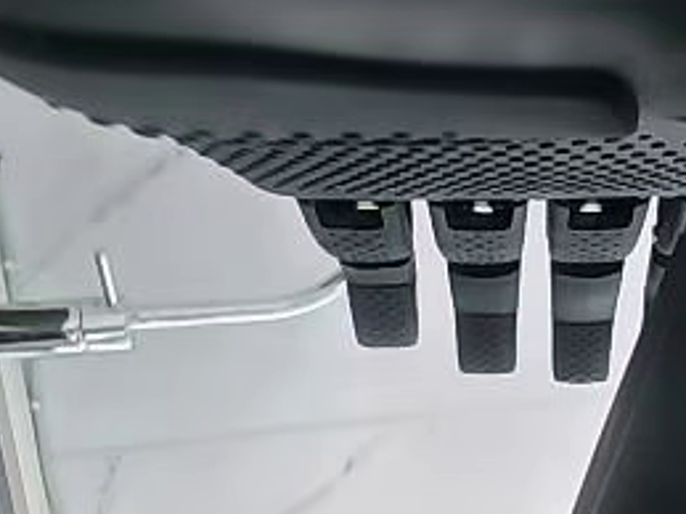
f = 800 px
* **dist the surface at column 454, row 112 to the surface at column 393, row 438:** 75 centimetres
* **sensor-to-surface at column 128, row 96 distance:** 7 centimetres
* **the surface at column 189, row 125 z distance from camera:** 8 centimetres
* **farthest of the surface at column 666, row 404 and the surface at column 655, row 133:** the surface at column 655, row 133
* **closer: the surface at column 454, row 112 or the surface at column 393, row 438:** the surface at column 454, row 112
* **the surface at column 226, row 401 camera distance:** 76 centimetres
